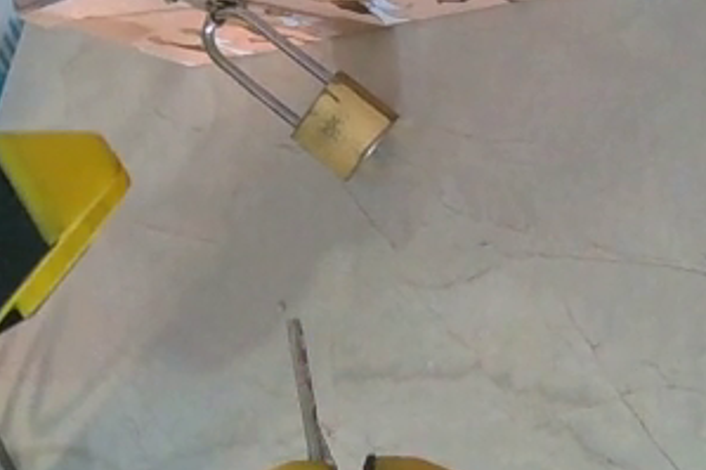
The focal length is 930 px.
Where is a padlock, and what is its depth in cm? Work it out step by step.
Position in the image: (348, 121)
Opposite edges: (206, 16), (372, 149)
Size in the image = sqrt((372 - 206)**2 + (149 - 16)**2) = 213 px
Real size ~ 7.3 cm
Depth = focal length * real size / size in the image = 930 * 7.3 / 213 = 31.9 cm
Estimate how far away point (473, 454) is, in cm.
26.6
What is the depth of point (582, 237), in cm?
25.3
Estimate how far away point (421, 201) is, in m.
0.304
